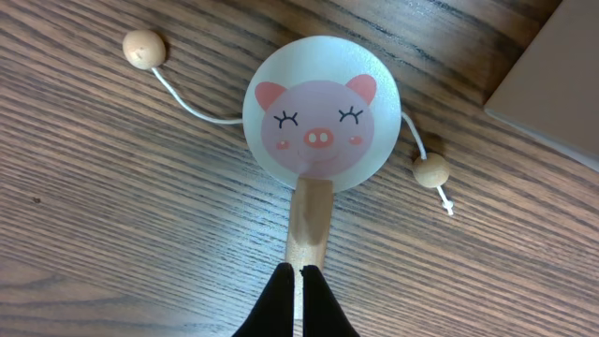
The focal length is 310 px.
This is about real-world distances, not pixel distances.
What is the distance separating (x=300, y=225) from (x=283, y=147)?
0.094 feet

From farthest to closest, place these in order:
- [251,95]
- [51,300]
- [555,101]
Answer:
[51,300], [251,95], [555,101]

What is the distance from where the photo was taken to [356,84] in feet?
0.30

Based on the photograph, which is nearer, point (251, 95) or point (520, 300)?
point (251, 95)

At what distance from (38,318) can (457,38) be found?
0.22 metres

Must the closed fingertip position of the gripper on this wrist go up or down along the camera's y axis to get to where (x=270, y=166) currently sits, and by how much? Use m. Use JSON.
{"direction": "up", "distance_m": 0.035}

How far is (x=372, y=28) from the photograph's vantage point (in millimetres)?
93

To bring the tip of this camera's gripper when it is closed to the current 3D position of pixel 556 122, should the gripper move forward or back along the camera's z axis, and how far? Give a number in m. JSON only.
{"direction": "back", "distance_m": 0.025}

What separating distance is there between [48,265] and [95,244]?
29mm

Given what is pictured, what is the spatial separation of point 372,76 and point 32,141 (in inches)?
4.98

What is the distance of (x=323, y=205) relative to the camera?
104 millimetres

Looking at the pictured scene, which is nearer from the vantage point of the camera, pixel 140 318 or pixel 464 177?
pixel 464 177

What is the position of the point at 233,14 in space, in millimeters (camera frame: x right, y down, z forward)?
(-21, -48, 94)

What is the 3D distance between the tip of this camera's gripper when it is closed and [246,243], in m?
0.04

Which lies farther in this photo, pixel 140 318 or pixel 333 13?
pixel 140 318

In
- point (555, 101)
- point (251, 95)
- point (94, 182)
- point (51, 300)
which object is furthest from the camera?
point (51, 300)

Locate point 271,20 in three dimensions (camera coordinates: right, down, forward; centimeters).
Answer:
(-0.9, -4.6, 9.4)

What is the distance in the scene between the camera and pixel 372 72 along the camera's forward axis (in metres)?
0.09

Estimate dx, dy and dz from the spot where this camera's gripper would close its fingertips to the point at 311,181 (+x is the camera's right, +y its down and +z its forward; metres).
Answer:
(0.004, -0.030, 0.007)

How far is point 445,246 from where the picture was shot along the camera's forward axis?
0.12 metres

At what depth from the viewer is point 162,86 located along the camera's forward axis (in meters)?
0.10

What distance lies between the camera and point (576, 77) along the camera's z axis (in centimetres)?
7.1

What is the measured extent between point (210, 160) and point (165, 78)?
0.105 ft

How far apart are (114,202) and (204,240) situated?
0.128 ft

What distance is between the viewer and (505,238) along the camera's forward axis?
120 millimetres

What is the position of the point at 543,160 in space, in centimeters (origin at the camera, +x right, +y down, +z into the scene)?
(8.6, -0.3, 10.7)

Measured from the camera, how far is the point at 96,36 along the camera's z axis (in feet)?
0.32
